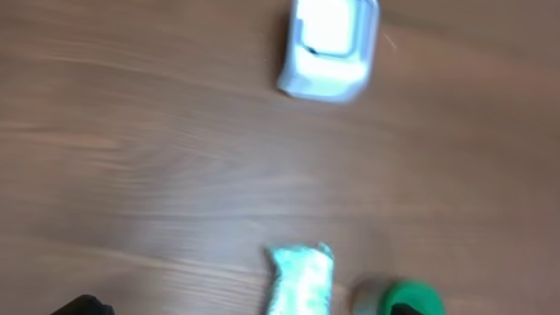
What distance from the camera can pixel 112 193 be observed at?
44.0cm

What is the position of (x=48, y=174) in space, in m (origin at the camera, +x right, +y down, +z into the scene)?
(-0.252, 0.018, 0.424)

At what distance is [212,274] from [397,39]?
414 mm

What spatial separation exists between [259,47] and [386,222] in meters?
0.278

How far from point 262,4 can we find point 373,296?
0.391m

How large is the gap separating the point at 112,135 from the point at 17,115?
0.342ft

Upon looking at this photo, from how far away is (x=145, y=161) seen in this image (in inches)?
18.07

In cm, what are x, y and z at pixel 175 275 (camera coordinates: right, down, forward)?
(-11.5, 13.0, 44.0)

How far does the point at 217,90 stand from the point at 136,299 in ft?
0.857

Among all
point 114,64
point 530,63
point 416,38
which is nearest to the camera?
point 114,64

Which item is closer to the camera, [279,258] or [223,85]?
[279,258]

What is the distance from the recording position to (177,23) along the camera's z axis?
0.511m

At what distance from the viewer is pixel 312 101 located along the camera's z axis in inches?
21.30

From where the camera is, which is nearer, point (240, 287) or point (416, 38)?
point (240, 287)

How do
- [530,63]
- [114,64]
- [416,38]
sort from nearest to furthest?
1. [114,64]
2. [416,38]
3. [530,63]

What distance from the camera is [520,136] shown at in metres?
0.630

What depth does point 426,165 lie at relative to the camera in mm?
571

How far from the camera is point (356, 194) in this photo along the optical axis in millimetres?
529

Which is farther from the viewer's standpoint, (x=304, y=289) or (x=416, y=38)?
(x=416, y=38)

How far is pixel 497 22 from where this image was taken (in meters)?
0.666

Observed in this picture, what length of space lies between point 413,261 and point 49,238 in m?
0.432

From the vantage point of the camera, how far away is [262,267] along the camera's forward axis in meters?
0.471

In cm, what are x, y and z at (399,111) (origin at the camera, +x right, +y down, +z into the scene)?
(16.1, -6.2, 57.7)
